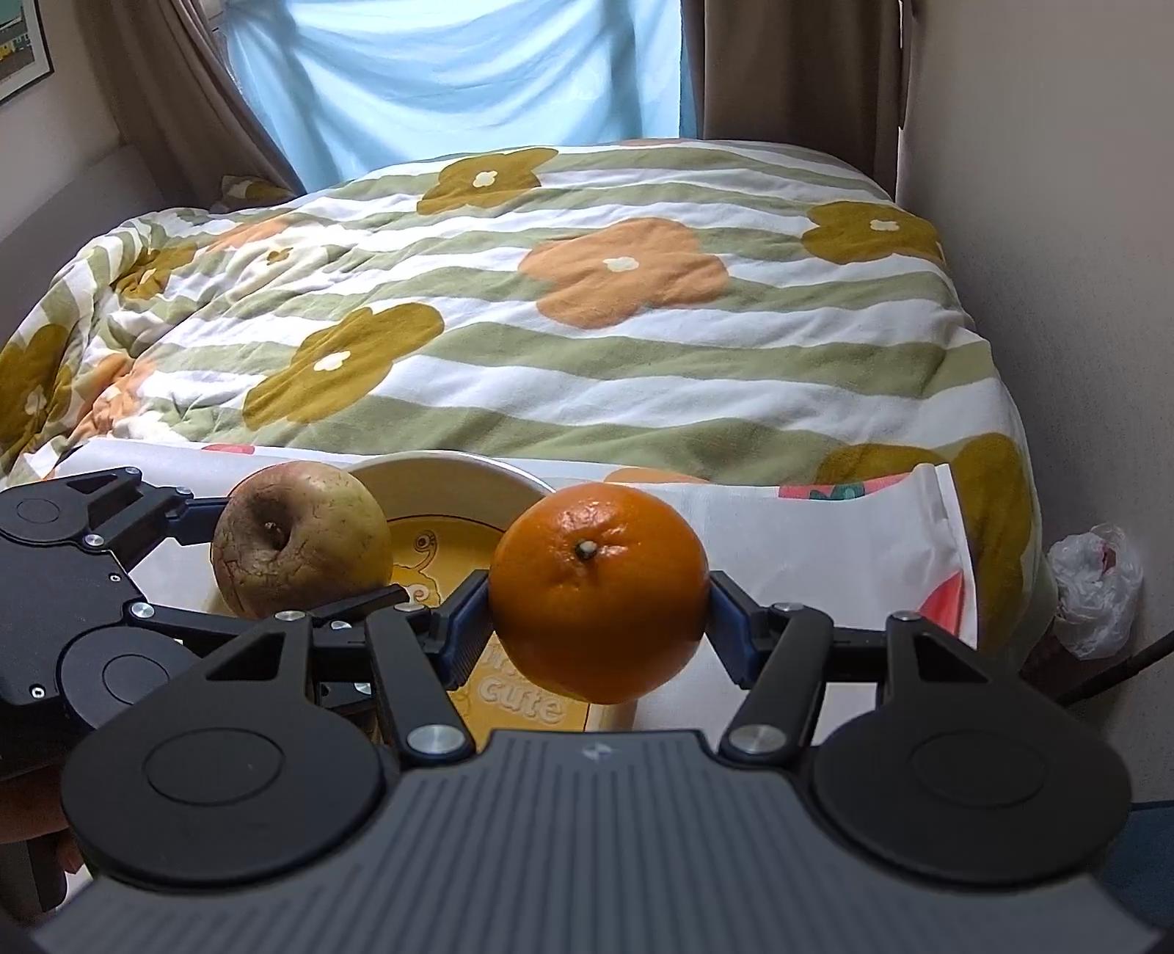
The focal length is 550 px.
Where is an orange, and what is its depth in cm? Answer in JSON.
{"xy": [601, 574], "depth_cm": 11.1}
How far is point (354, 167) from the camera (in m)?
1.358
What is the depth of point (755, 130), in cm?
107.3
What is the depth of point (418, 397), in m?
0.573
